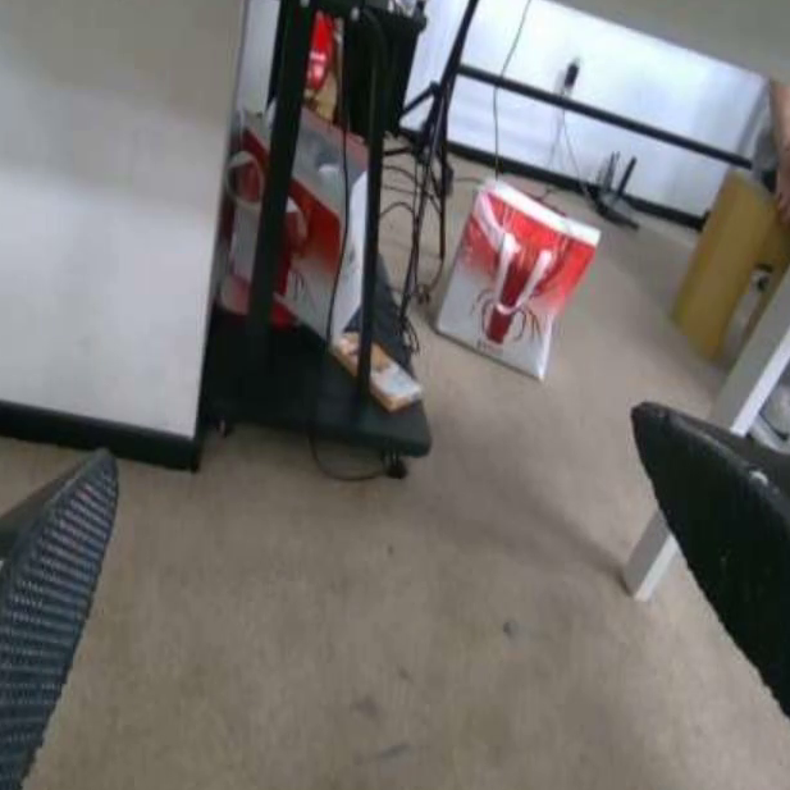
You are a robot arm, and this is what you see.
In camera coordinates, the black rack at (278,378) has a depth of 109.9 cm.
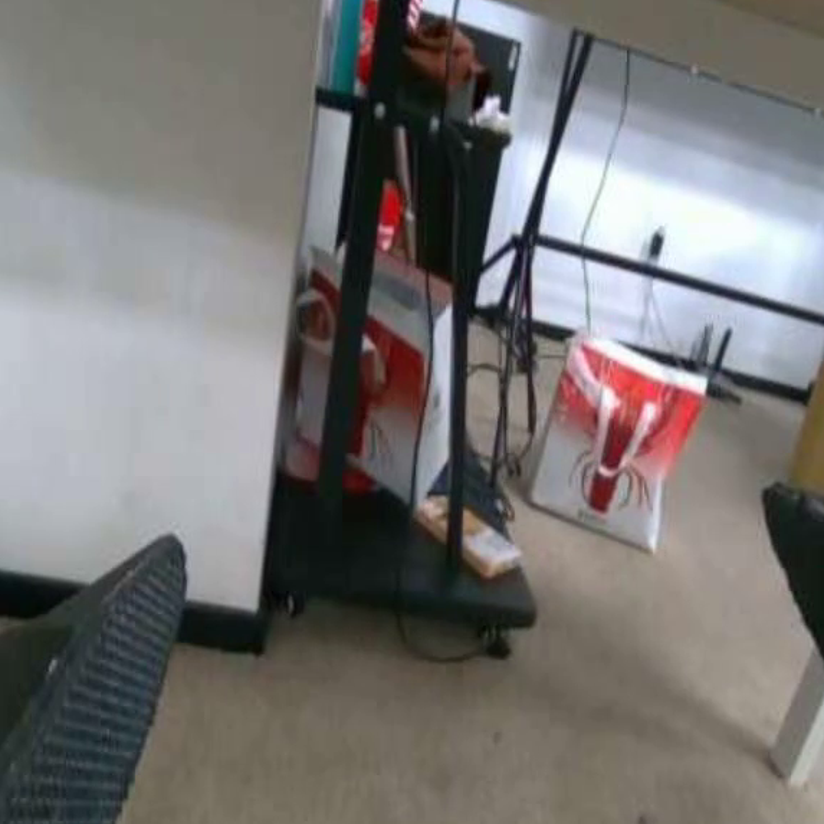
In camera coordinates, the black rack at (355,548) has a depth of 105.2 cm.
